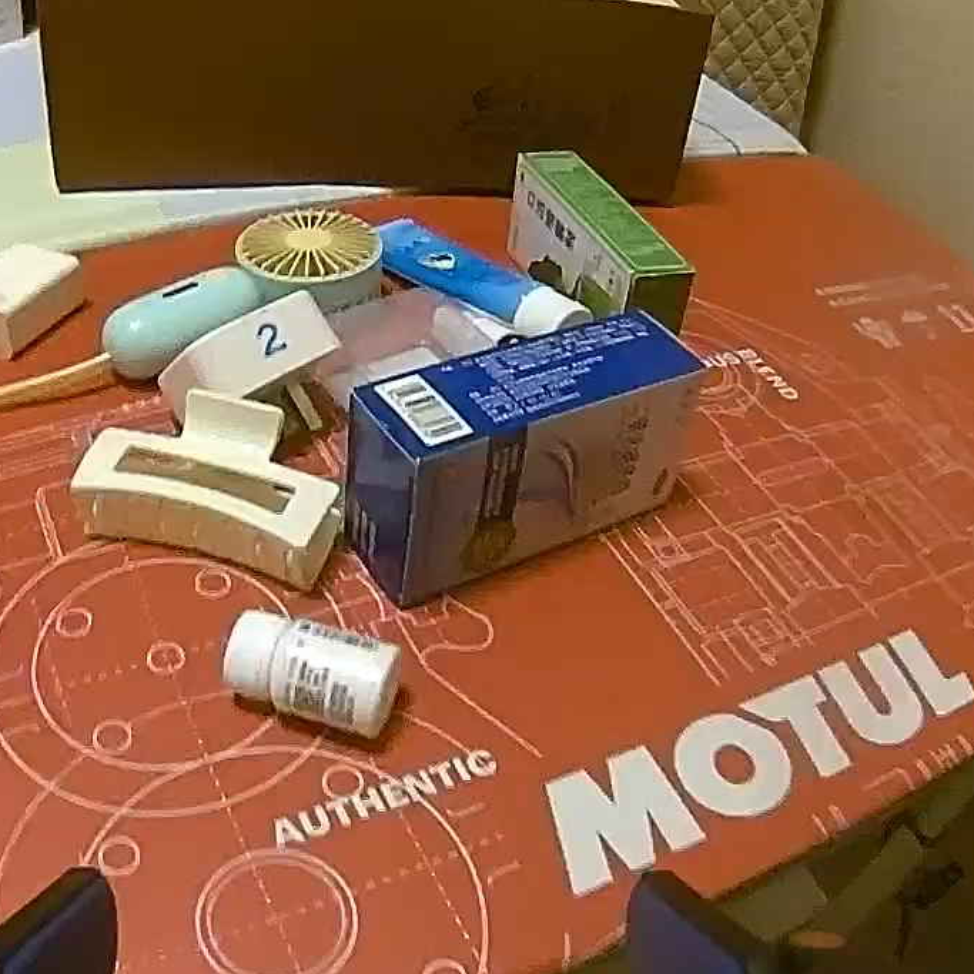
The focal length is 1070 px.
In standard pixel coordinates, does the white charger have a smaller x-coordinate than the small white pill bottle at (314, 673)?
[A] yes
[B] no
[A]
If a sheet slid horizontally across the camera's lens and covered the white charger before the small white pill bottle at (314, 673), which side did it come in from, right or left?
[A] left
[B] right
[A]
